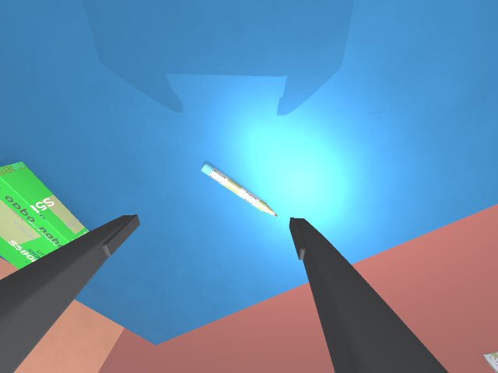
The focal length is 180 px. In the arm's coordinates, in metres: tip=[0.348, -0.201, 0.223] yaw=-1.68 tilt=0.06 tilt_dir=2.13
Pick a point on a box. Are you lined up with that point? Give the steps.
Box: pixel (32, 217)
Going straight down, the gripper lands at: (242, 146)
Offset right in the picture ≈ -0.321 m
Offset up in the picture ≈ -0.112 m
Picture right, in the arm's axes = (cos(yaw), sin(yaw)) = (cos(-1.68), sin(-1.68)) = (-0.109, -0.994)
Picture up, in the arm's axes = (-sin(yaw), cos(yaw)) = (0.994, -0.109)
Move = offset right × picture right + offset up × picture up = -0.321 × (-0.109, -0.994) + (-0.112) × (0.994, -0.109) = (-0.076, 0.331) m
Goal = tip + move = (0.348, -0.201) + (-0.076, 0.331) = (0.272, 0.130) m
Distance to move = √((-0.076)² + 0.331²) = 0.340 m
Lined up (within 0.02 m)? 0.340 ≥ 0.02, so no
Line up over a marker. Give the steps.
Marker: pixel (236, 188)
Going straight down, the gripper lands at: (242, 146)
Offset right in the picture ≈ -0.007 m
Offset up in the picture ≈ -0.056 m
Picture right, in the arm's axes = (cos(yaw), sin(yaw)) = (cos(-1.68), sin(-1.68)) = (-0.109, -0.994)
Picture up, in the arm's axes = (-sin(yaw), cos(yaw)) = (0.994, -0.109)
Move = offset right × picture right + offset up × picture up = -0.007 × (-0.109, -0.994) + (-0.056) × (0.994, -0.109) = (-0.055, 0.013) m
Goal = tip + move = (0.348, -0.201) + (-0.055, 0.013) = (0.293, -0.188) m
Distance to move = √((-0.055)² + 0.013²) = 0.057 m
Lined up to begin with (within 0.02 m)? 0.057 ≥ 0.02, so no
